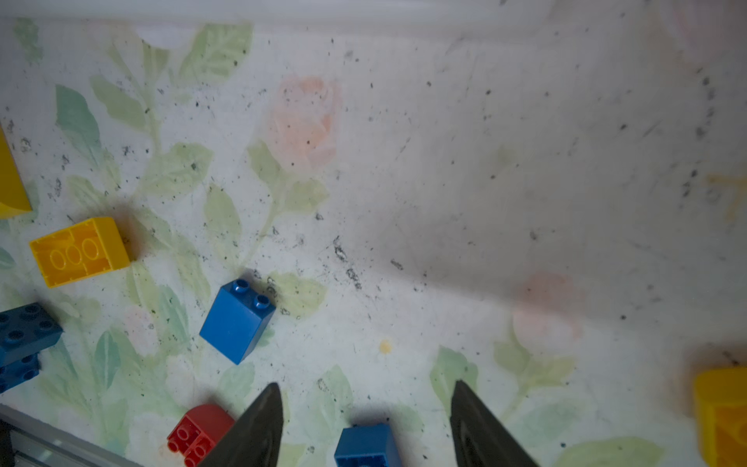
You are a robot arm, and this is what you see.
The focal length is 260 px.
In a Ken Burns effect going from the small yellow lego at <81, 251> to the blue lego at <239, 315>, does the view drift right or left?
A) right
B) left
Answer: A)
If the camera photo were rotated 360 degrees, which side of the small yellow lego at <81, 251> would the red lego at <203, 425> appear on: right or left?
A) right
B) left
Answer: A)
